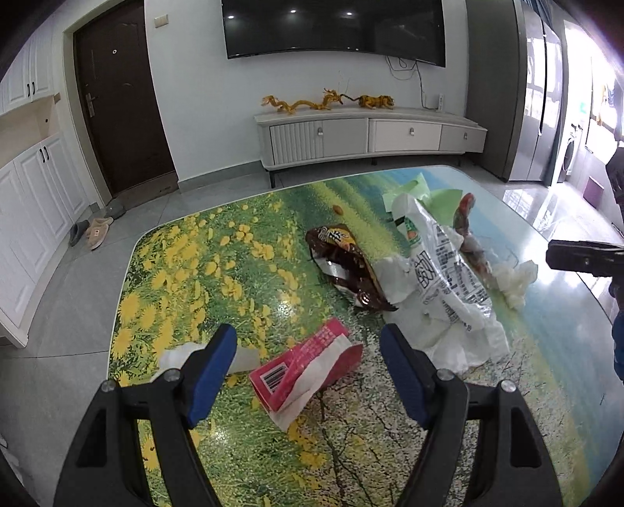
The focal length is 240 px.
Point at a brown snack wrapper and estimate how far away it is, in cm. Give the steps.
Location: (334, 249)
Endpoints: (330, 282), (367, 261)
Apparent span = √((367 - 330)² + (282 - 261)²) = 43 px
Real span ≈ 3.5 cm
Depth = focal length × real span / apparent span = 240 × 3.5 / 43 = 19.5 cm
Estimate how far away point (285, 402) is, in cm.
12.0
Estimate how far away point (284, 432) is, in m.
0.126
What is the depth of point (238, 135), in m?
1.344
